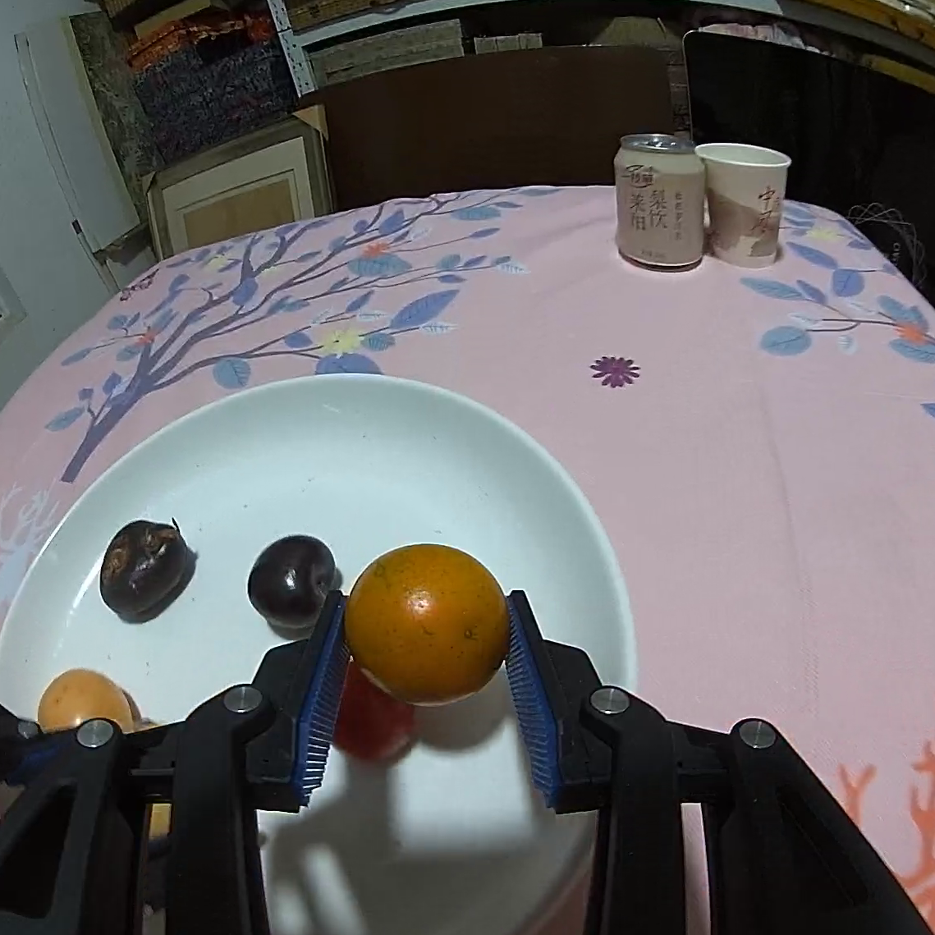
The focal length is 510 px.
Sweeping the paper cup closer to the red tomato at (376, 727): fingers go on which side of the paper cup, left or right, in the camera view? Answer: right
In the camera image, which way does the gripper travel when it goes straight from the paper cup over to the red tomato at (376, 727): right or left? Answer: left
